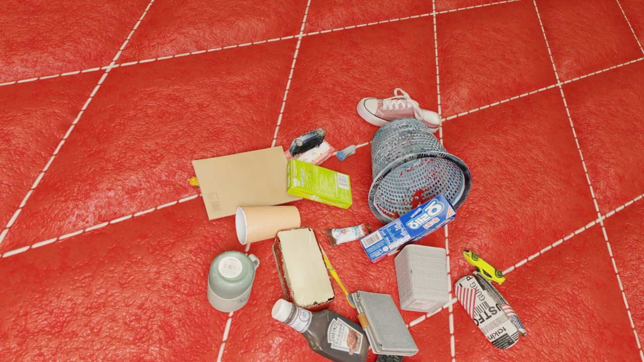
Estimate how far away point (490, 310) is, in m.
0.94
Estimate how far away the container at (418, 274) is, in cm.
95.7
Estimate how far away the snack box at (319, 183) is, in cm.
105.7
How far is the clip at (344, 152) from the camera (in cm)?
116.7
